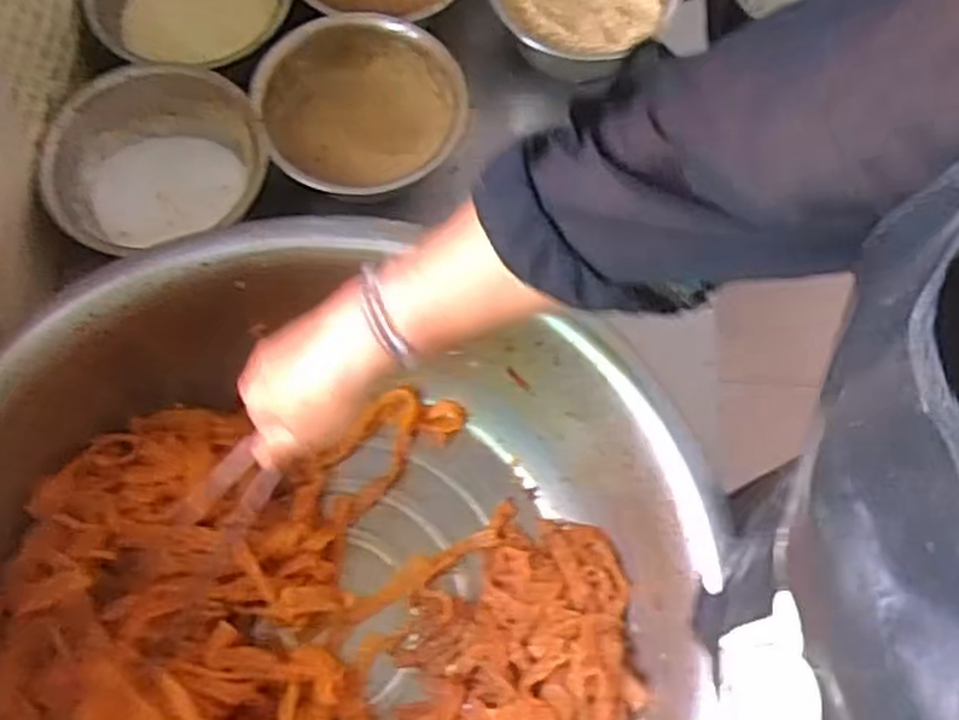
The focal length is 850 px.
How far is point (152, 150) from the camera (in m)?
0.714
